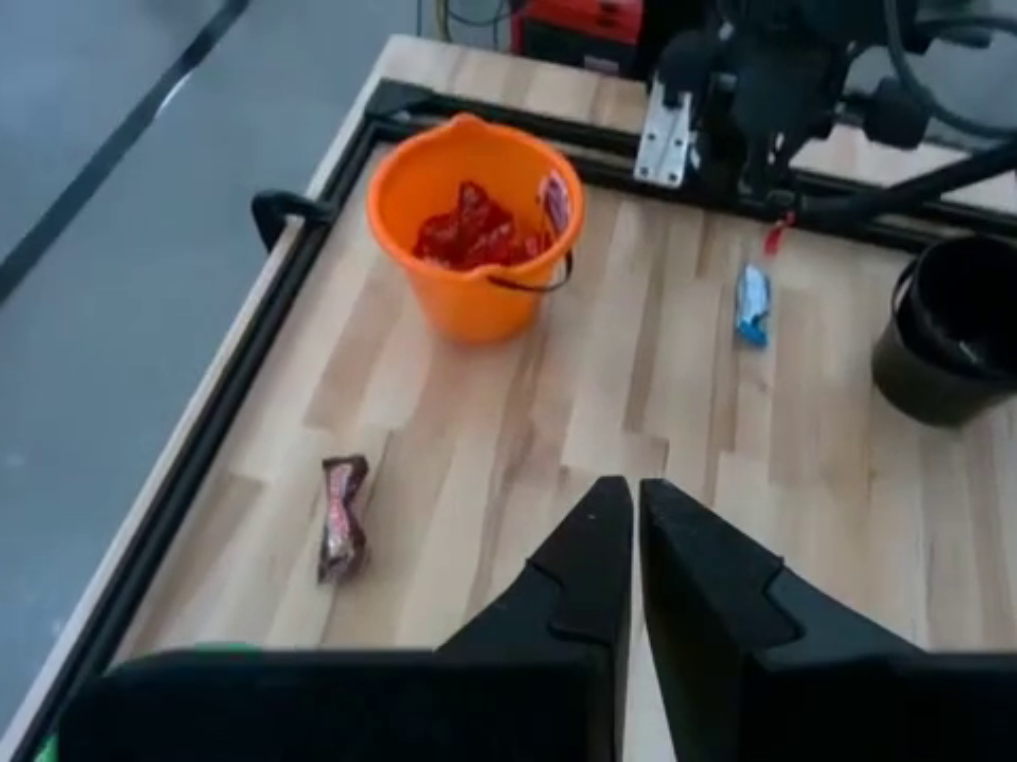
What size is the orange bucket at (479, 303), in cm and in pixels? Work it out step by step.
True size ≈ 16.8 cm
Edge pixels: (429, 131), (538, 305)
Apparent size = √((538 − 429)² + (305 − 131)²) = 205 px
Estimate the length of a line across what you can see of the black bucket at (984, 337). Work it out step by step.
True size ≈ 14.0 cm
Edge pixels: (930, 248), (1006, 399)
Apparent size = √((1006 − 930)² + (399 − 248)²) = 169 px
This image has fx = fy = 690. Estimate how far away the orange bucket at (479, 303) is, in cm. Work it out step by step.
Distance = focal length × true size ÷ apparent size = 690 × 16.8 ÷ 205 = 56.5 cm
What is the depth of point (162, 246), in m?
1.666
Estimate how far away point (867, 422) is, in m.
0.617
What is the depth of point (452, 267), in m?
0.617
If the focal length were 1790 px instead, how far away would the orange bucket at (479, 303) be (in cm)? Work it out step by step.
Distance = focal length × true size ÷ apparent size = 1790 × 16.8 ÷ 205 = 146.7 cm
